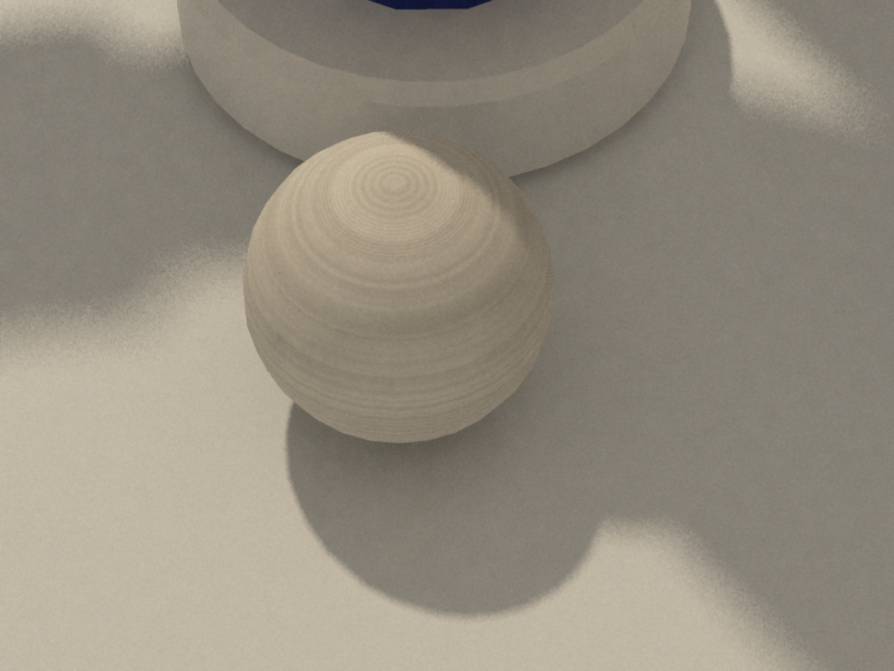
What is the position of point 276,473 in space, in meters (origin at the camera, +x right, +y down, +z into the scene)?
(-0.037, 0.030, 0.559)

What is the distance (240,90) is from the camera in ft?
1.992

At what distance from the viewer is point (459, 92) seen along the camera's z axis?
1.916 feet

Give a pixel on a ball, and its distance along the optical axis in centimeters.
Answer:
(398, 287), 51.5 centimeters

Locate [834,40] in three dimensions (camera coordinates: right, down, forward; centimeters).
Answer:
(9.7, -7.4, 64.0)

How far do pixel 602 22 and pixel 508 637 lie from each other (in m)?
0.151

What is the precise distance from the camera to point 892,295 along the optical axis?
0.589 m

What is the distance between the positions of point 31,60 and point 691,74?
0.164 metres

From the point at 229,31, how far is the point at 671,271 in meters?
0.117

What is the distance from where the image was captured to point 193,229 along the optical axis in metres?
0.603

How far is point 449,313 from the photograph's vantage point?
1.697 feet

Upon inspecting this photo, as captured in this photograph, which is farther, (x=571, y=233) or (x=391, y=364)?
(x=571, y=233)

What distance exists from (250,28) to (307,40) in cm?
1.4

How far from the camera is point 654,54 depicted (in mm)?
610

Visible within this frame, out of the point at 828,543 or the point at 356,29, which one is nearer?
the point at 828,543

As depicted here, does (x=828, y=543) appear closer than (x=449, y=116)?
Yes

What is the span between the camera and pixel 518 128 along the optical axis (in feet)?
1.952

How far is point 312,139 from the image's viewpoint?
0.603 m
